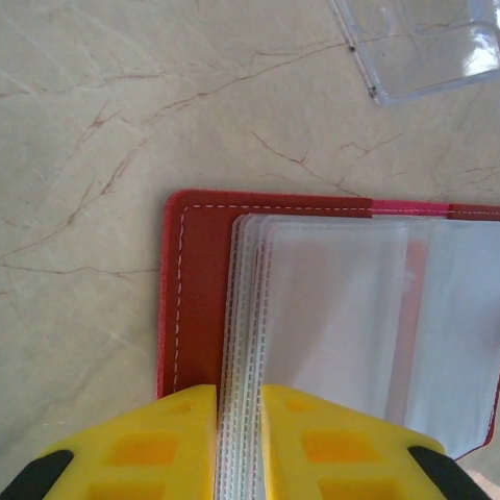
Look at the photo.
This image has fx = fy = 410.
left or right from the gripper to the wallet at 373,306 ... Right.
tool tip to the wallet at 373,306 along axis ... 2.8 centimeters.
hand-cam up/down offset from the tool axis to the wallet at 373,306 ... Up by 0.8 centimeters.
